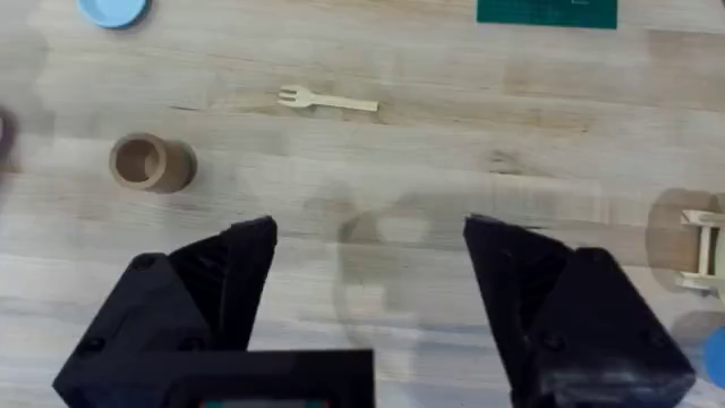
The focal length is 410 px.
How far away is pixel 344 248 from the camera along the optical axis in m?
0.467

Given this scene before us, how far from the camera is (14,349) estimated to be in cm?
45.6

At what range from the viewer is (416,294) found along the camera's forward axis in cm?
46.5

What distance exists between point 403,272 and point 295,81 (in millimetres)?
252

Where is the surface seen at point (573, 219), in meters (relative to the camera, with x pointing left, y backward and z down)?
(-0.235, -0.472, 0.024)

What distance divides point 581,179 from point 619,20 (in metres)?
0.195

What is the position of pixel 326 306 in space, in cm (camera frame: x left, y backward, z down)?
(4.6, -46.4, 12.2)

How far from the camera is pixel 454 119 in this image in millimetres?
477

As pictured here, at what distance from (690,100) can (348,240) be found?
0.431 meters

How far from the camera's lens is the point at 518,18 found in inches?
19.09

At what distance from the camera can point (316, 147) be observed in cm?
47.4

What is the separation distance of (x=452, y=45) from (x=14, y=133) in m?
0.511

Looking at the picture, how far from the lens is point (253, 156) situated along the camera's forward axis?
0.472 meters

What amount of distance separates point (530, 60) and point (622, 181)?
0.175 metres

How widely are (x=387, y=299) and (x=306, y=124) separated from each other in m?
0.220

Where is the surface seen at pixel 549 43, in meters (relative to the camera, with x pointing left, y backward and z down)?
(-0.213, -0.485, -0.181)

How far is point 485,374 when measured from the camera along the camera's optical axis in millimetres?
462

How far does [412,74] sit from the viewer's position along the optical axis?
18.90 inches
